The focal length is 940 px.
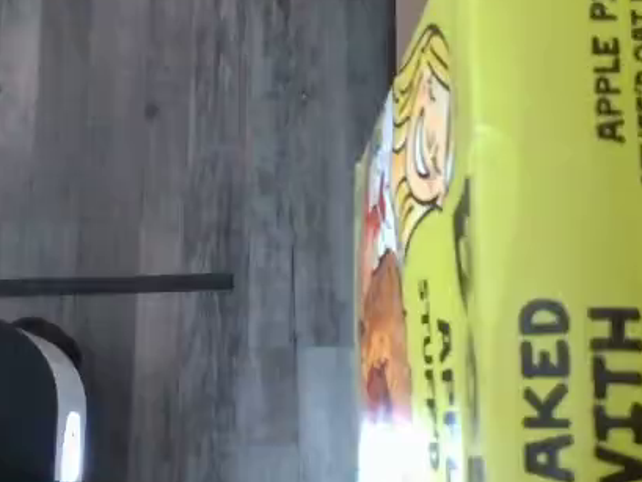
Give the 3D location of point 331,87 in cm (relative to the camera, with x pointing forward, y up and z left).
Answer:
(108.0, 17.7, -1.3)

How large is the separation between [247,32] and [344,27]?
0.113m

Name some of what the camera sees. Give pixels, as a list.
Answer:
- green box [589, 253]

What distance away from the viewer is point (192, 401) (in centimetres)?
100.0

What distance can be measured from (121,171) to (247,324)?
0.220 metres

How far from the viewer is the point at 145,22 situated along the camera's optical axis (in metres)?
1.091

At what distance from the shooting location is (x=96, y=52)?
42.65 inches

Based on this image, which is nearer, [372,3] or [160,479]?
[160,479]

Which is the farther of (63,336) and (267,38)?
(267,38)

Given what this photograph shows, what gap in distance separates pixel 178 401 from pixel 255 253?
17.5cm

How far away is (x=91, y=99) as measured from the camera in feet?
3.512

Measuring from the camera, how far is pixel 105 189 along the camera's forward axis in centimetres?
104.8

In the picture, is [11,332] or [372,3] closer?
[11,332]

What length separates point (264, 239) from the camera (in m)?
1.039

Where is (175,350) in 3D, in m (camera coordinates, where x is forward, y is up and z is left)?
(1.011, -0.116, 0.154)

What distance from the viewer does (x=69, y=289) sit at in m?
1.025

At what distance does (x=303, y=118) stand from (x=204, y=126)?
4.40 inches

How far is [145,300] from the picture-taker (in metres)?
1.022
